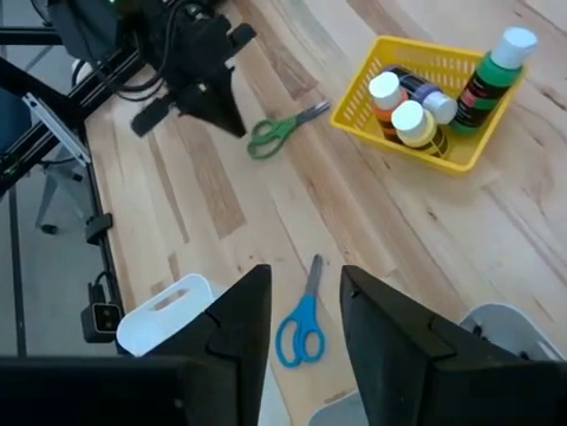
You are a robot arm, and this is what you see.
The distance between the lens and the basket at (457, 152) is 0.397 meters.
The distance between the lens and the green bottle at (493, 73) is 0.334 meters.
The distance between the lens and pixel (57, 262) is 1.965 meters.
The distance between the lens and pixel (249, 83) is 0.567 meters.
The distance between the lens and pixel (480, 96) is 0.352 meters.
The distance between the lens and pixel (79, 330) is 1.748 meters.
